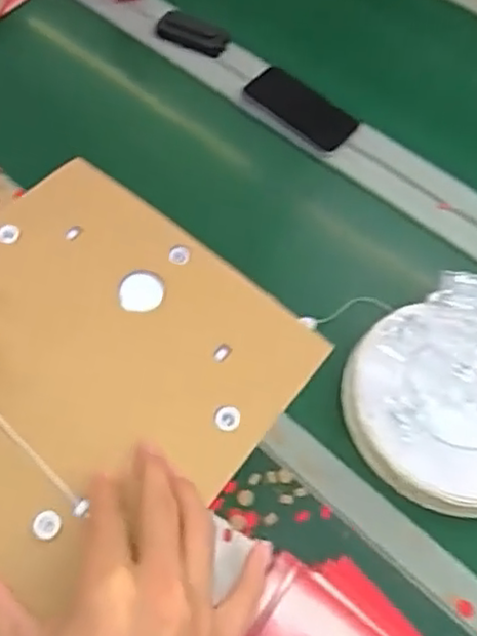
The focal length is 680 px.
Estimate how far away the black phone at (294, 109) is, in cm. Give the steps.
Edges: (254, 78), (346, 141)
Real size across the view ≈ 15.0 cm
Size in pixels = √((346 - 254)² + (141 - 78)²) = 112 px
Distance from the camera = focal length · real size / size in pixels = 680 · 15.0 / 112 = 91.1 cm
